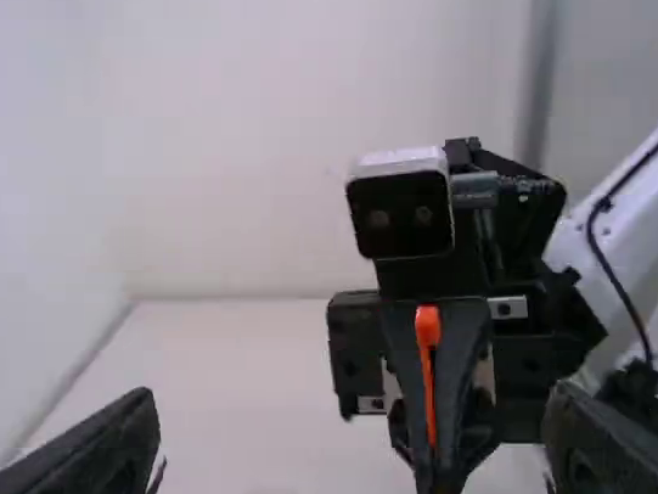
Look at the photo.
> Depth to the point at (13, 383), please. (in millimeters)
657
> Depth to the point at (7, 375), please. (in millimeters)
644
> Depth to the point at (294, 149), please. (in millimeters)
897
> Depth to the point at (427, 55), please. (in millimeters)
829
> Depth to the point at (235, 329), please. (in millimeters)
897
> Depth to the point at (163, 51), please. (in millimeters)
834
